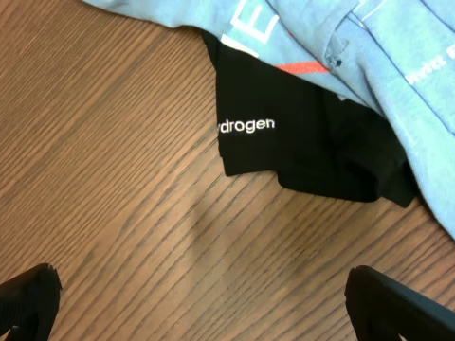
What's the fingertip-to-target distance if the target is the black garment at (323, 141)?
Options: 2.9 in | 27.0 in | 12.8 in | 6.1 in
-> 6.1 in
